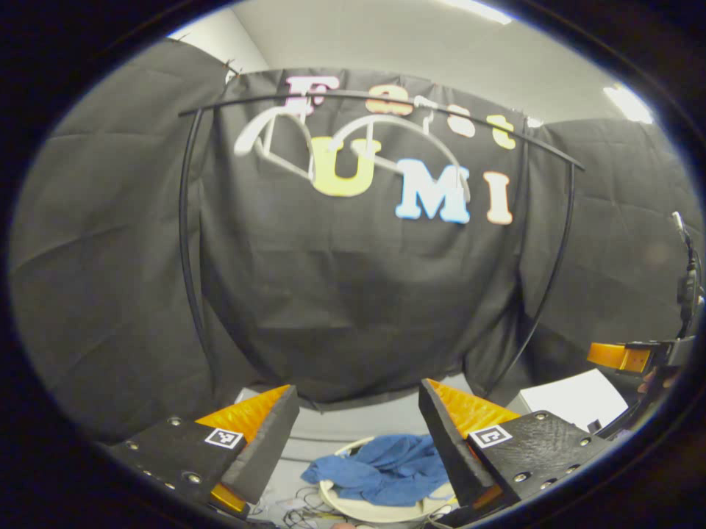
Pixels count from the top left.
Seen from the camera, which is farther off, the spot at x=334, y=329 or the spot at x=165, y=247? Tell me briefly. It would be the spot at x=334, y=329.
Tell me how far into the scene the spot at x=299, y=103 sits, measured from the camera. In cm, please. No need to be exact. Tell me briefly. Approximately 87 centimeters.
The spot at x=429, y=302: more than 48 centimeters from the lens or not? Write 1 for yes and 0 for no. 1
Check: the spot at x=204, y=397 nearer than 30 centimeters to camera? Write 1 for yes and 0 for no. 0
how far is it the spot at x=389, y=427 to the spot at x=334, y=329
In cm, please. No need to be exact. Tell me briefly. 67 centimeters or so.
camera to the spot at x=253, y=361 longer than camera to the spot at x=389, y=427? Write 1 for yes and 0 for no. 1
